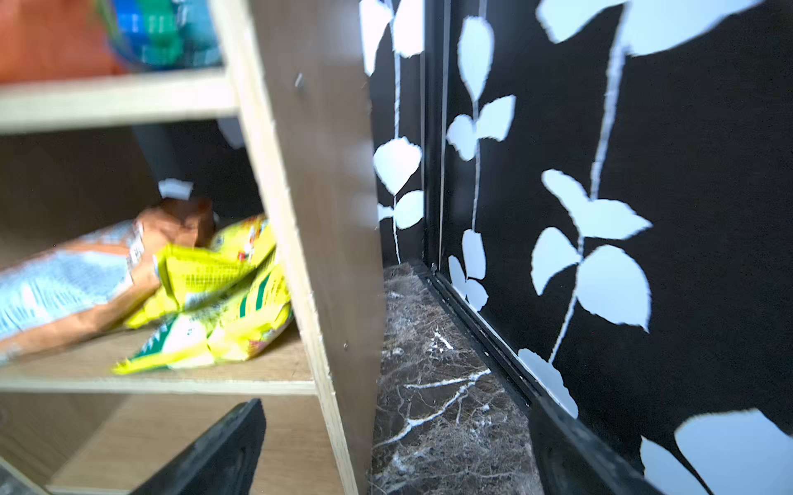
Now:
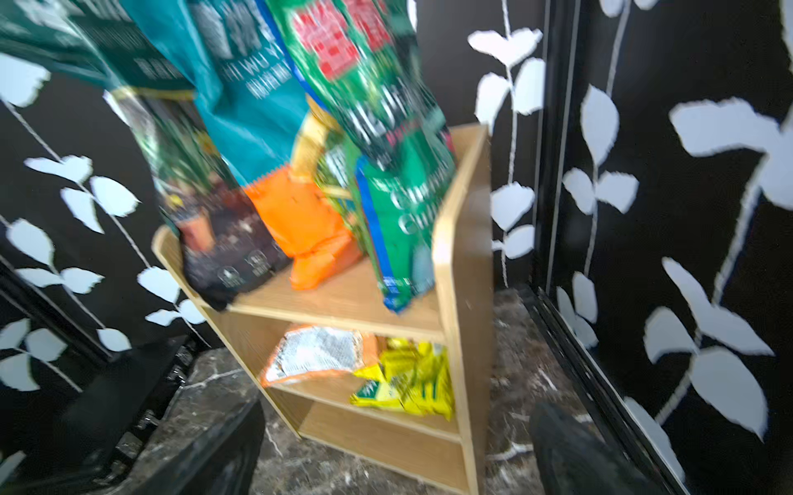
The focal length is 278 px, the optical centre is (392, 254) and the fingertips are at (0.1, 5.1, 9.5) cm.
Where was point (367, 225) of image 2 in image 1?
out of view
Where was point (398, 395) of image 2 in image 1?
[204, 331]
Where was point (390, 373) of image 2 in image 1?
[182, 287]
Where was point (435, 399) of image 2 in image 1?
[260, 308]
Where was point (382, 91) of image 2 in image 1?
out of view
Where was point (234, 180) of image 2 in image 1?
out of view
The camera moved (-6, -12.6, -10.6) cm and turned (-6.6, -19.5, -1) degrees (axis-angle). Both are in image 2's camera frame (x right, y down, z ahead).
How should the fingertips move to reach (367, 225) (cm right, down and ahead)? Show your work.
In image 1: out of view, so can't triangulate
Estimated depth ≈ 21.7 cm
Right of the camera ≈ -1.9 cm
Down from the camera ≈ -2.1 cm
From the fingertips = (right, down, depth) - fingertips = (-1.9, -2.1, 21.7) - (0.1, 5.1, 9.5) = (-2.0, -7.2, 12.2) cm
Is that point where the fingertips would close? no
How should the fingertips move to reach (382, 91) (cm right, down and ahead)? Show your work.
In image 1: out of view, so can't triangulate
Estimated depth ≈ 17.4 cm
Right of the camera ≈ -0.6 cm
Down from the camera ≈ -9.5 cm
From the fingertips = (right, down, depth) - fingertips = (-0.6, -9.5, 17.4) - (0.1, 5.1, 9.5) = (-0.7, -14.6, 7.9) cm
Is that point where the fingertips would close? no
